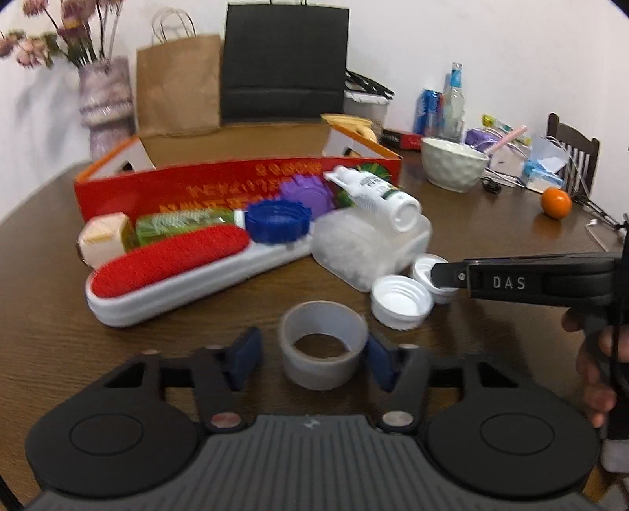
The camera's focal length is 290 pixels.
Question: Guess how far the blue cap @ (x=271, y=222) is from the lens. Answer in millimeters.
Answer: 214 millimeters

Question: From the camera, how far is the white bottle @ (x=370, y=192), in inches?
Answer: 8 inches

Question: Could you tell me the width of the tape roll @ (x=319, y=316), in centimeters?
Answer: 4 centimeters

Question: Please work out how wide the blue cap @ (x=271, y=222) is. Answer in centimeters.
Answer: 5 centimeters

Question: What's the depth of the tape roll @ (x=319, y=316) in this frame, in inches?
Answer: 6 inches

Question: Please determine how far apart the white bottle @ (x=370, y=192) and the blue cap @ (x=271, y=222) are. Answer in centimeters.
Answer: 8 centimeters

